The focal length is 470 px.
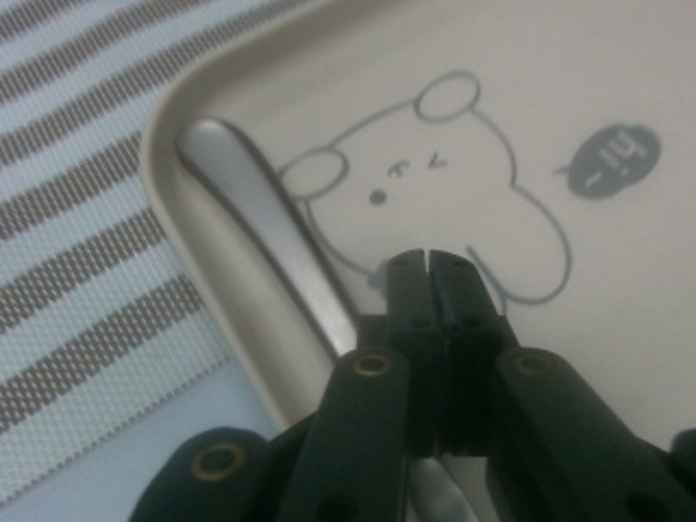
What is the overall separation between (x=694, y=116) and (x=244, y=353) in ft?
0.468

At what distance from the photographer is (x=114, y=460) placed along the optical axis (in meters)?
0.112

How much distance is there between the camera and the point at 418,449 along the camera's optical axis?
7.4 centimetres

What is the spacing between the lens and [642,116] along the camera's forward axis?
0.434ft

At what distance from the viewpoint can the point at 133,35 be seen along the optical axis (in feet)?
0.493

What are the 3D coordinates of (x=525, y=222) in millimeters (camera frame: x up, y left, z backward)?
(10, -48, -124)

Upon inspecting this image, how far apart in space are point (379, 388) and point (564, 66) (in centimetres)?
12.3

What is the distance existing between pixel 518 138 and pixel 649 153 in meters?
0.038

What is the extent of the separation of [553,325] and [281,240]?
73 millimetres

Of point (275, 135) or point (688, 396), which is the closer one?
point (688, 396)

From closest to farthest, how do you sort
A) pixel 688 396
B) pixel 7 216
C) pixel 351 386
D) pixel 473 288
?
pixel 351 386 → pixel 473 288 → pixel 688 396 → pixel 7 216

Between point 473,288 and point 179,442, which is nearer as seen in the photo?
point 473,288

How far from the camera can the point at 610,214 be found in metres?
0.124

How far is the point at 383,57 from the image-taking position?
142mm

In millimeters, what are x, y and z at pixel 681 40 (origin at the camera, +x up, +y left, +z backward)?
(69, -105, -140)

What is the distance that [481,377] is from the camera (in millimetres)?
76

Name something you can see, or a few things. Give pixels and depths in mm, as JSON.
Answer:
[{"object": "bear drawing", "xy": [442, 177], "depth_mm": 129}, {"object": "metal utensil handle", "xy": [257, 212], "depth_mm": 127}]

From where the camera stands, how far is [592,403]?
0.060 metres
